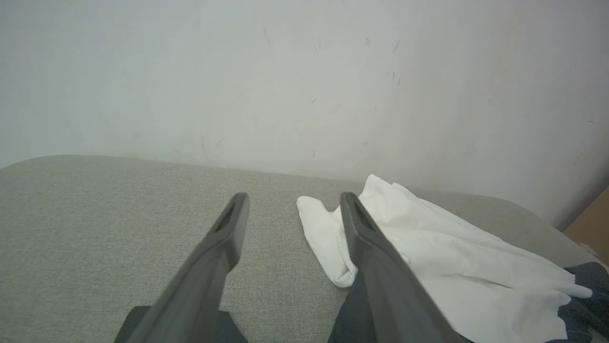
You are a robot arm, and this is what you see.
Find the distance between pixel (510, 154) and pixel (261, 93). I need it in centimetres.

73.9 centimeters

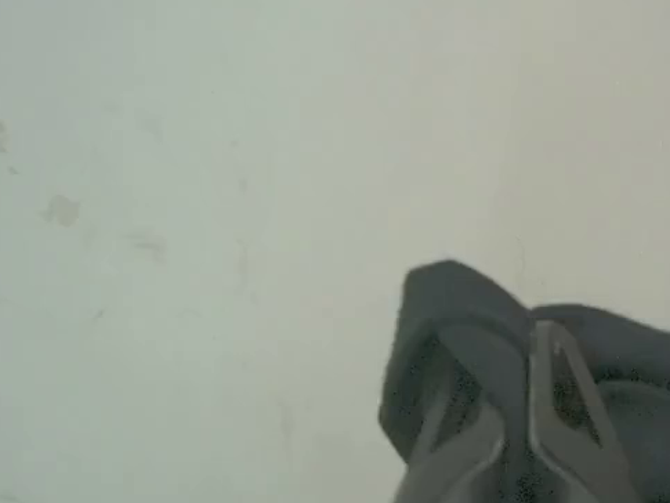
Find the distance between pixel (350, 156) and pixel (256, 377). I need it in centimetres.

15.2 centimeters

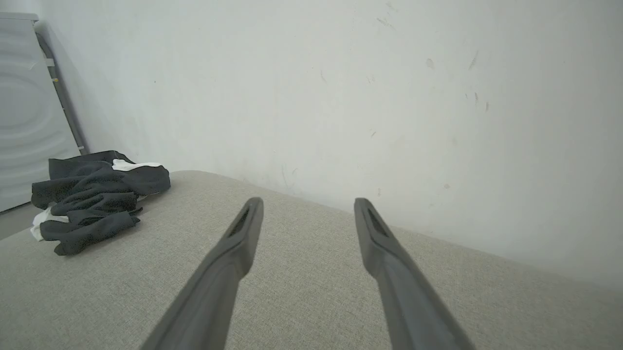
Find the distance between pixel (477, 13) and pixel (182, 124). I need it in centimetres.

82.2 centimeters

